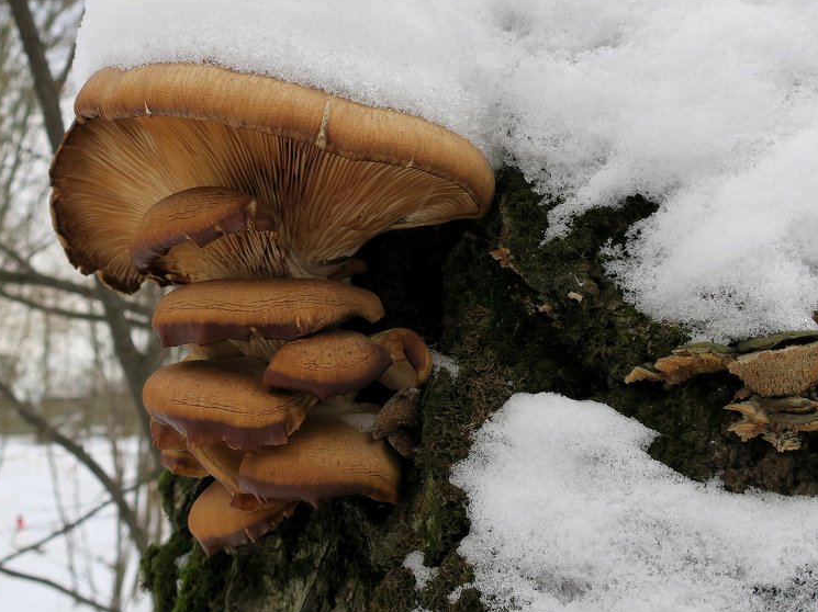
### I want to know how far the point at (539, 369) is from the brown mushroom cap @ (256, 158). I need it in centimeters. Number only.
9.9

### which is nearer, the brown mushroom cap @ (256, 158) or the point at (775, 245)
point at (775, 245)

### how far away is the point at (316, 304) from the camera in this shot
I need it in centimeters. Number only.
23.2

